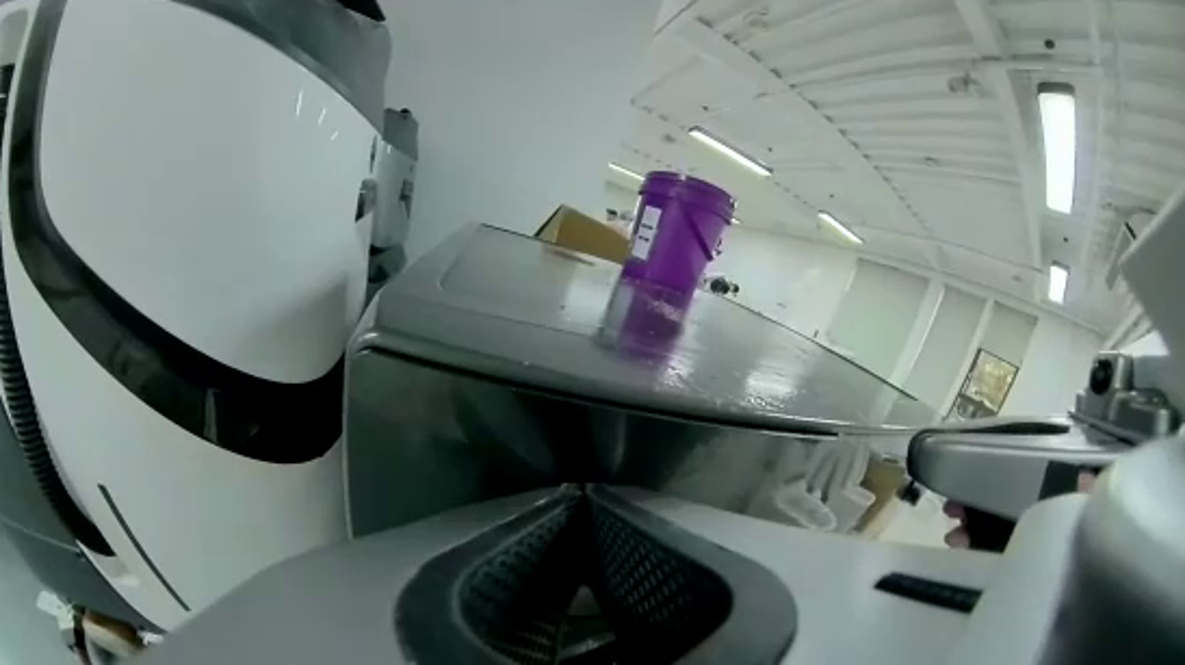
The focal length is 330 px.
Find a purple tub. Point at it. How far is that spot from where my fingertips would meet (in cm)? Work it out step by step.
Where the fingertips would meet: at (600, 469), depth ~ 11.0 cm
Purple tub: at (681, 215), depth ~ 48.0 cm
Forward = object depth - fingertip depth = 48.0 - 11.0 = 37.0 cm
Right of the fingertips ~ 15.2 cm
Down from the fingertips ~ -21.5 cm
Straight-line distance = sqrt(forward**2 + right**2 + down**2) = sqrt(37.0**2 + 15.2**2 + (-21.5)**2) = 45.4 cm
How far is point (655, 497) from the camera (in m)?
0.097
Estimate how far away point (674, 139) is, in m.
4.124
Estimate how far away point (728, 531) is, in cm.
6.6
